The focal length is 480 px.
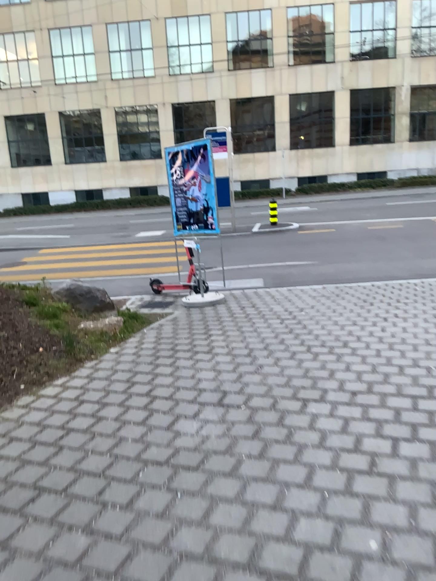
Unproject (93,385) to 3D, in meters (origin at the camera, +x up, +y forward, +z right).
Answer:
(-0.82, 3.91, -1.00)

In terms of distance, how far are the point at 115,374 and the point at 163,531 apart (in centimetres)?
211

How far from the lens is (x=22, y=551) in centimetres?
210

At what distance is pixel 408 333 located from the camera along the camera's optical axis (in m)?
4.67

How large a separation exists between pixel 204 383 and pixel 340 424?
1213 millimetres

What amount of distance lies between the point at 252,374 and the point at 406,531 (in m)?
2.01

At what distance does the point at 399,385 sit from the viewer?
138 inches

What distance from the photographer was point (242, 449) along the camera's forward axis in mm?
2816

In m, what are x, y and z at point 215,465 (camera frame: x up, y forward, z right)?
(-1.00, 2.67, -0.01)

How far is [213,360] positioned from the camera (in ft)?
14.3

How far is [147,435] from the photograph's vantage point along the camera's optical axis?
306 cm

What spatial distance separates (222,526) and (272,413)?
1156 mm

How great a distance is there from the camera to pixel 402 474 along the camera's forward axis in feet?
8.07

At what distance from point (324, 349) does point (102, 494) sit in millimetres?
2549

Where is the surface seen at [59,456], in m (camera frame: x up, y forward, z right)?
(-1.02, 2.88, -0.94)

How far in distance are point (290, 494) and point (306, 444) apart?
487 mm

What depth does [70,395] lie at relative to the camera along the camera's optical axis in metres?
3.76

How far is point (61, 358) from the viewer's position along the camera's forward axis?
445 centimetres
